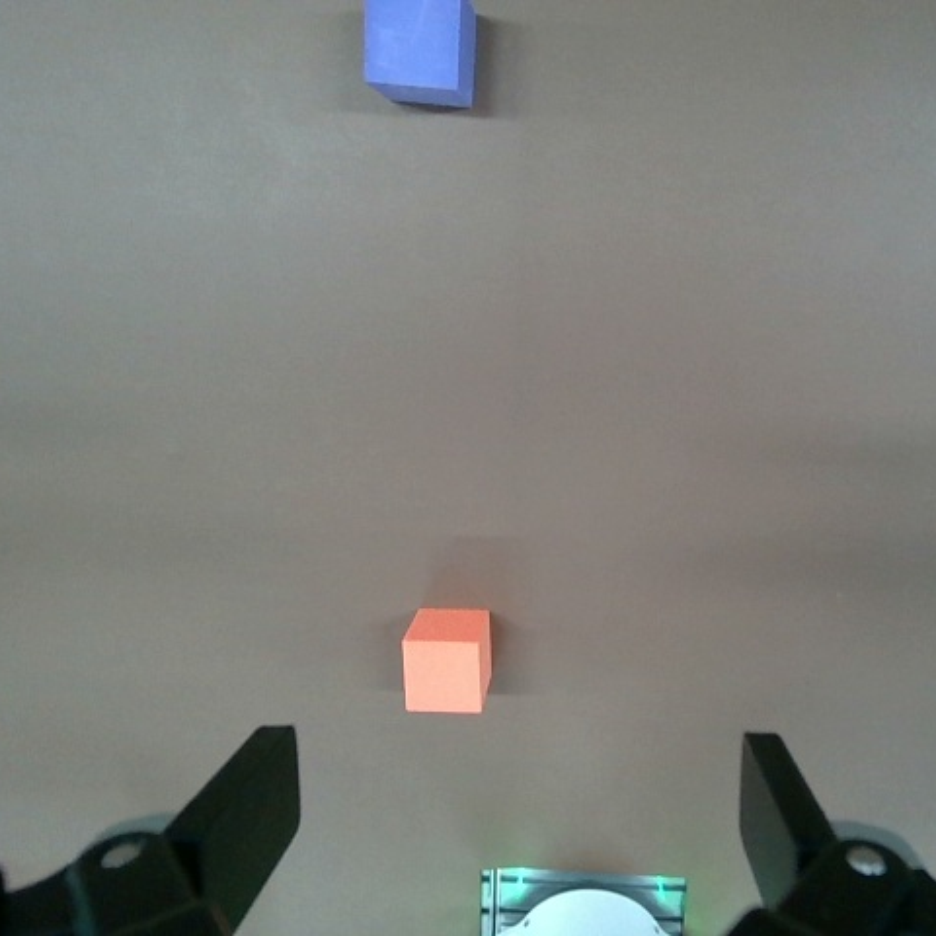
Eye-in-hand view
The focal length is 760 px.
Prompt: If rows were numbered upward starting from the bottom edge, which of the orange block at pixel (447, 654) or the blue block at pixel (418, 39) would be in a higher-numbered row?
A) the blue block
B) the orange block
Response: A)

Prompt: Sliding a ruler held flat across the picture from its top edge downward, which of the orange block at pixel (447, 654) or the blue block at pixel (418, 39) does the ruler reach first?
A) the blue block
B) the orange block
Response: A)

